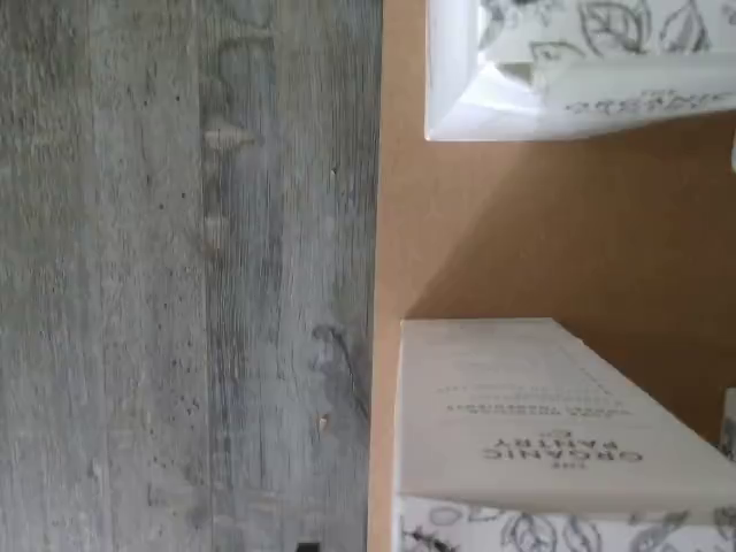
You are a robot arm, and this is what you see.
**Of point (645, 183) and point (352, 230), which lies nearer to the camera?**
Point (645, 183) is in front.

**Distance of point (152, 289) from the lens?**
That's 370 mm.

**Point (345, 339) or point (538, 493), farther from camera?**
Point (345, 339) is further away.

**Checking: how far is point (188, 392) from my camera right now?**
Close to 379 mm.

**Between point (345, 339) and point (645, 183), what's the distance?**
About 171 mm, straight-line.

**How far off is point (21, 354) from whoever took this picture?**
Looks like 376 mm.

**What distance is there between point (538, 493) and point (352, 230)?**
Approximately 259 mm.

